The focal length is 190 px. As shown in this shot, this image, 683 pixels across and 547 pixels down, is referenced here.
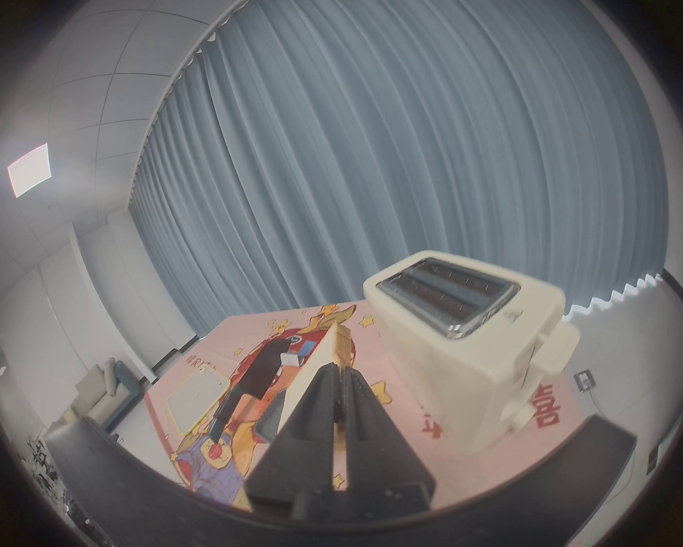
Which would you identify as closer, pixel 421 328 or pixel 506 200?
pixel 421 328

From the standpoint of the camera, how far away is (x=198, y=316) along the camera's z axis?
2375mm

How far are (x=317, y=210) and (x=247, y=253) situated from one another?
0.700m

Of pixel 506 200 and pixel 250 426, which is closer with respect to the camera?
pixel 250 426

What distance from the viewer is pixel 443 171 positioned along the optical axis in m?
0.705

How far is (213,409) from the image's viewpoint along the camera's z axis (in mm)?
319

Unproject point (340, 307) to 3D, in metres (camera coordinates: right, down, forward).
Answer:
(-0.004, 0.101, 0.552)

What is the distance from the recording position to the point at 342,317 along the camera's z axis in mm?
494

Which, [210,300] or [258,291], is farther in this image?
[210,300]

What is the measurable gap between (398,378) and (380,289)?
0.155m

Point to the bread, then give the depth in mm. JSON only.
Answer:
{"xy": [323, 357], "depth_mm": 109}

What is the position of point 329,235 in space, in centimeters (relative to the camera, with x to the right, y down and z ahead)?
(-6.9, -21.5, 102.4)

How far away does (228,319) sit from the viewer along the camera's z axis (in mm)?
853

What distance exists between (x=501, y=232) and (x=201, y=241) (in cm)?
228.2

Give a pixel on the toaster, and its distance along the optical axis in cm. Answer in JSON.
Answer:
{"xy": [469, 342], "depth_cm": 11.0}

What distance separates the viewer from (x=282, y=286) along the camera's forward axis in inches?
51.70

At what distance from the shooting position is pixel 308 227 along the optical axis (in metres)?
1.097

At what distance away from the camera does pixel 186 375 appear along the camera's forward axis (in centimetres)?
49.2

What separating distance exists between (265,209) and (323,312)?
0.854 metres
